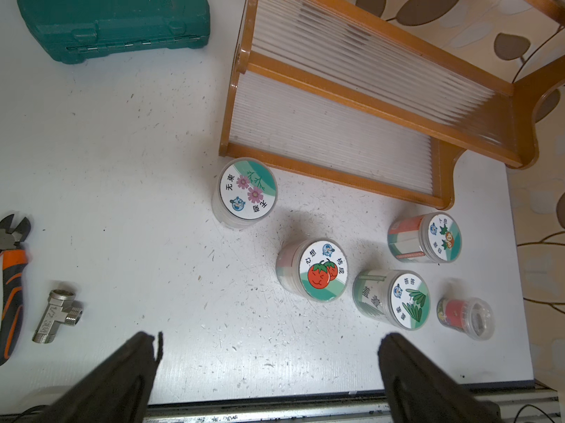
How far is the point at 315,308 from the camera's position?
0.407 metres

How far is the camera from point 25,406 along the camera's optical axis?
0.256 meters

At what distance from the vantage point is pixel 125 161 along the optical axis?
1.104ft

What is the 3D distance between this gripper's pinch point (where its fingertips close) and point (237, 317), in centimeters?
28.9

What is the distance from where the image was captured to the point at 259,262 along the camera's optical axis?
0.384m

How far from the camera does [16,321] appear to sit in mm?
255

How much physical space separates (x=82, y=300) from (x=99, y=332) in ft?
0.147

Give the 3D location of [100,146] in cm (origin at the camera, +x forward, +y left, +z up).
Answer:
(32.8, 26.5, 8.8)

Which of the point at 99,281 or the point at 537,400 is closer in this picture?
the point at 99,281

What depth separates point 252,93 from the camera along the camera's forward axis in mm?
432

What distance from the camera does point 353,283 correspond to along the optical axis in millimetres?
441

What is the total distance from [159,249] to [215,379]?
19.3 centimetres

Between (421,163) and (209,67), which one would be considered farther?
(421,163)

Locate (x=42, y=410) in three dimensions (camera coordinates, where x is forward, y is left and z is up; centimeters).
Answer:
(25.7, 27.8, -21.6)

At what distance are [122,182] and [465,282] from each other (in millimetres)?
692

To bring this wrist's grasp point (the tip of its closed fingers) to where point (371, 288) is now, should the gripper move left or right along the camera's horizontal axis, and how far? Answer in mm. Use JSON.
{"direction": "right", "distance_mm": 149}

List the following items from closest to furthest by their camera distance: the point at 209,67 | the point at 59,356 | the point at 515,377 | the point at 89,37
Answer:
the point at 59,356, the point at 89,37, the point at 209,67, the point at 515,377

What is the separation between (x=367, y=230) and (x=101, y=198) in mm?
450

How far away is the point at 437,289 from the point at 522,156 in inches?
10.52

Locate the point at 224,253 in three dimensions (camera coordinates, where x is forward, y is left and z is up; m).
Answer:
(0.367, 0.092, -0.062)

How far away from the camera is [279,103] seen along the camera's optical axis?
0.449 meters

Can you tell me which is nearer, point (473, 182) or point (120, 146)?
point (120, 146)

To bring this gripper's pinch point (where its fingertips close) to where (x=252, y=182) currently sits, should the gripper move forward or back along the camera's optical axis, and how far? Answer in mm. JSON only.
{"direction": "forward", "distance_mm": 218}

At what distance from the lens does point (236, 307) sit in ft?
1.180

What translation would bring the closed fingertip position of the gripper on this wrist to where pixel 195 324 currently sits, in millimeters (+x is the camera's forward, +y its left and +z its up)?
(240, 120, -103)

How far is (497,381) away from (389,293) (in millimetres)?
404

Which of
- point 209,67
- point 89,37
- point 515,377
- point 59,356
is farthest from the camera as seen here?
point 515,377
